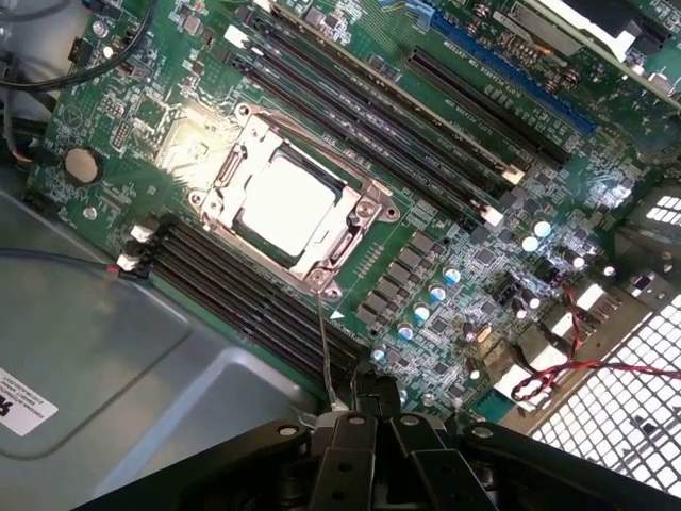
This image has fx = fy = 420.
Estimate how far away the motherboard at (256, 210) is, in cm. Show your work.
True size ≈ 31.7 cm
Edges: (55, 210), (627, 210)
Apparent size = 627 - 55 = 572 px
Depth = focal length × true size / apparent size = 420 × 31.7 / 572 = 23.3 cm
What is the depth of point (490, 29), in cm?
16.2
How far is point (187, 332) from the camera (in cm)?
24.2
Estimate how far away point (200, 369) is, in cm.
22.4
